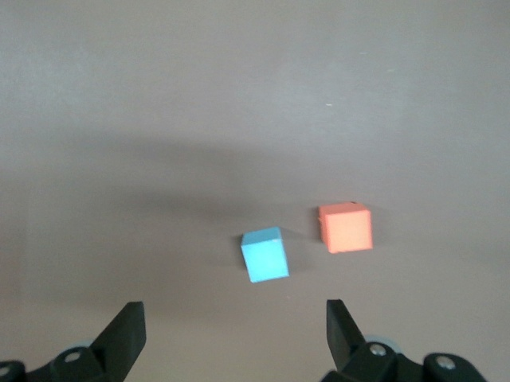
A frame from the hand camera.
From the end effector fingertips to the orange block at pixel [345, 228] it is 31.4 cm.
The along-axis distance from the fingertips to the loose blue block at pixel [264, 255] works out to 29.1 cm.
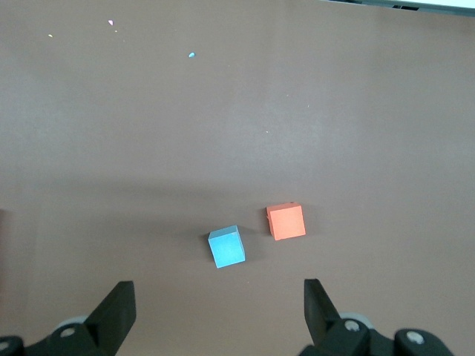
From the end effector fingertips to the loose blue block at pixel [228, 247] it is 40.6 cm.
